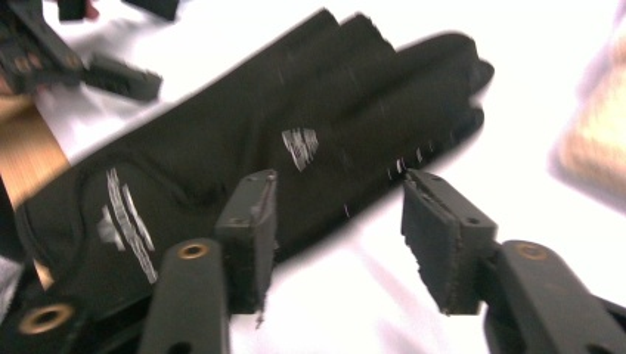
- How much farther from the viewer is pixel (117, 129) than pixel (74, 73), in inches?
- Pixel (117, 129) is 1.4 inches farther back.
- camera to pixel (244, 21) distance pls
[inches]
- Depth: 9.7 inches.
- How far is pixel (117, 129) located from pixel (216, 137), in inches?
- Roughly 3.1 inches.
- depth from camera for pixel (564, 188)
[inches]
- That's 5.4 inches.
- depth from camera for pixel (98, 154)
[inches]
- It's roughly 7.7 inches from the lens.
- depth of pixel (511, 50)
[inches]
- Pixel (511, 50) sits about 7.2 inches away.
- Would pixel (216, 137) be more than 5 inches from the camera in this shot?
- yes
